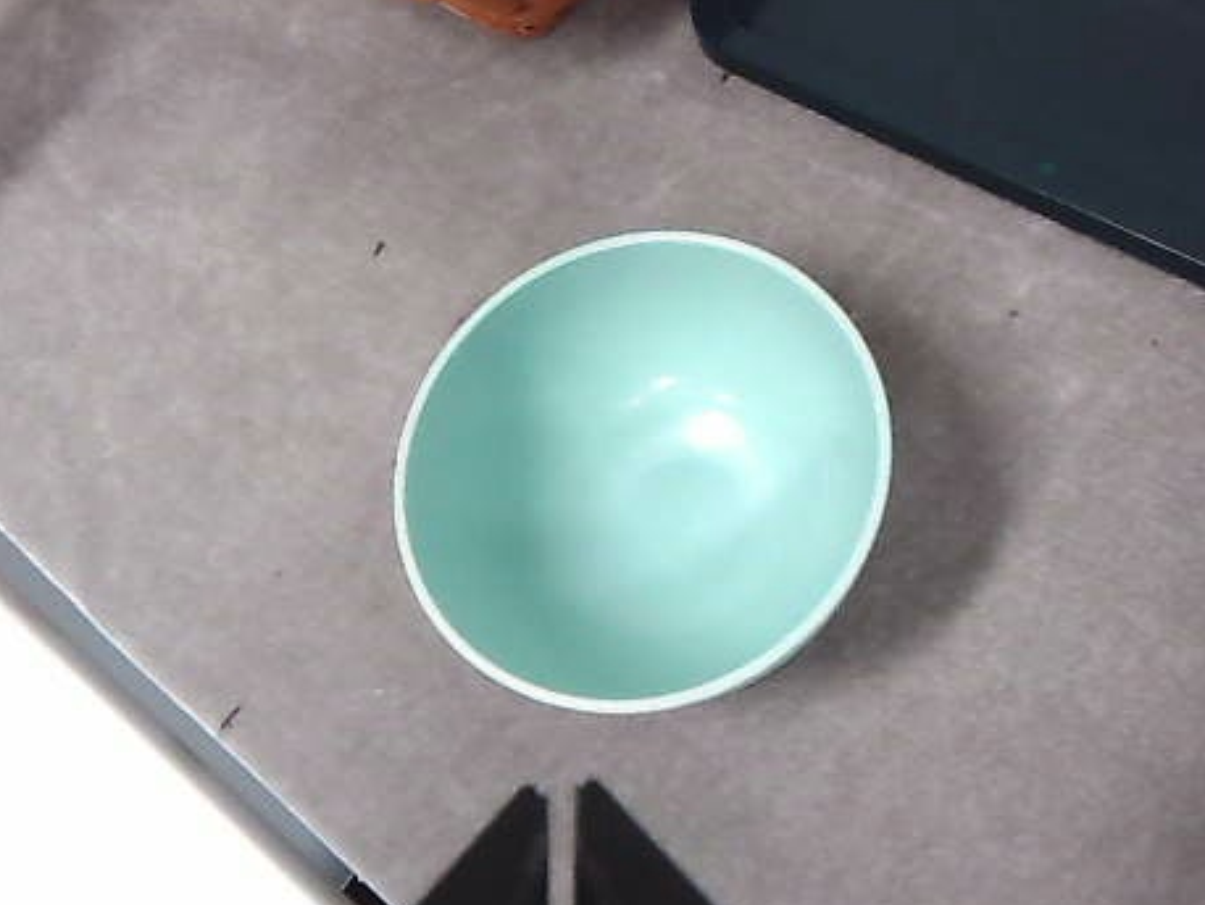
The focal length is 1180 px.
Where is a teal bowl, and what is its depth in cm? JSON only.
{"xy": [643, 474], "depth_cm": 33.3}
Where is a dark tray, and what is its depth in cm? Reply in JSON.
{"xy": [1151, 74], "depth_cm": 31.9}
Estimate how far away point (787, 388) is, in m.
0.31
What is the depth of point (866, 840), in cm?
28.9
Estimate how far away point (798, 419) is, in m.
0.31
